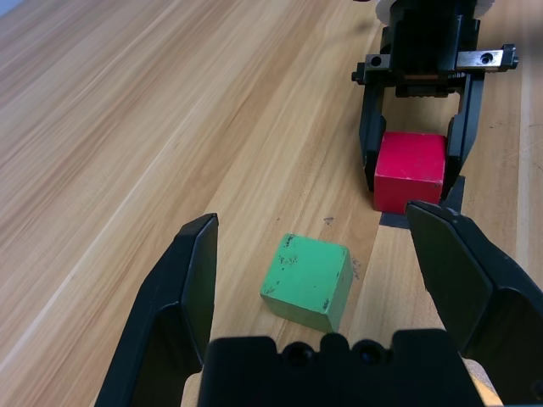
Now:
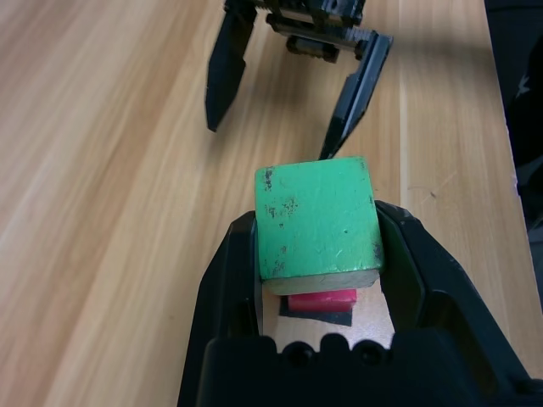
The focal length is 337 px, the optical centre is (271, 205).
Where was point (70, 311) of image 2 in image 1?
[196, 210]
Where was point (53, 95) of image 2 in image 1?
[203, 68]
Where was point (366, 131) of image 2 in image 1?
hidden
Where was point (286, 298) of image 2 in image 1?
[388, 211]
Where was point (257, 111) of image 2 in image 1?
hidden
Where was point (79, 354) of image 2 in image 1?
hidden
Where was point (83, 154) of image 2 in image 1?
[219, 105]
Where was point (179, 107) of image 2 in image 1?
[300, 71]
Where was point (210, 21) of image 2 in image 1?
[332, 12]
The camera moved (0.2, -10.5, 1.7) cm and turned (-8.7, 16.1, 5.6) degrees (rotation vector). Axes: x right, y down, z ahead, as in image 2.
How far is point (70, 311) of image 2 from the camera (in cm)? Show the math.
Same point in image 1: (196, 210)
Lens distortion: small
Without the rotation = (196, 210) rotated by (8.7, -16.1, -5.6) degrees = (84, 169)
Shift in y = 169 - 311 = -142 px
Pixels from centre = 169 - 205 = -36 px
Depth = (focal length × move down - pixels from centre × move ahead) / shift = (337 × (-10.5) - (-36) × 1.7) / (-142) = (-3538.5 - (-61.2)) / (-142) = -3477.3 / (-142) = 24.5 cm
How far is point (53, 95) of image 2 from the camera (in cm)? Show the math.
Same point in image 1: (203, 68)
Lens distortion: small
Without the rotation = (203, 68) rotated by (8.7, -16.1, -5.6) degrees = (65, -3)
Shift in y = -3 - 95 = -98 px
Pixels from centre = -3 - 205 = -208 px
Depth = (focal length × move down - pixels from centre × move ahead) / shift = (337 × (-10.5) - (-208) × 1.7) / (-98) = (-3538.5 - (-353.6)) / (-98) = -3184.9 / (-98) = 32.5 cm
